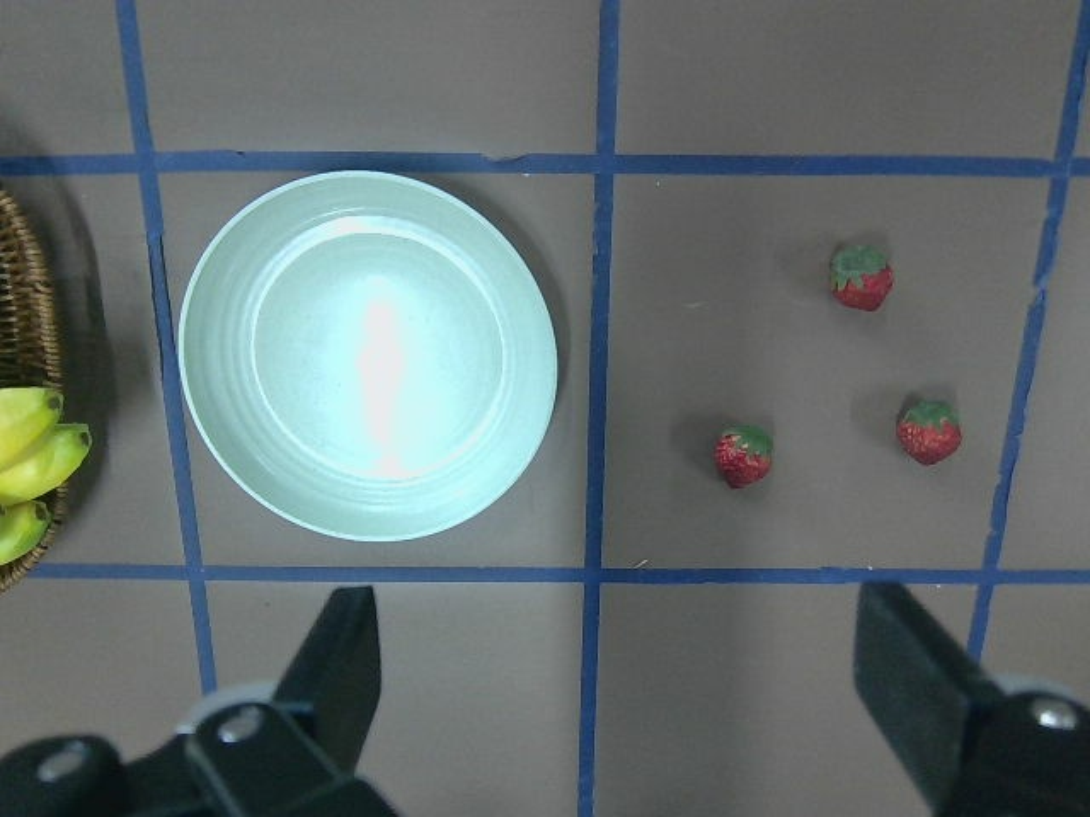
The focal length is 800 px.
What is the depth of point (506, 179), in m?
0.413
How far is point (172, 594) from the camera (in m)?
0.484
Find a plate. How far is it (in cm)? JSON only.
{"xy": [368, 344], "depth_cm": 43.4}
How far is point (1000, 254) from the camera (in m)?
0.426
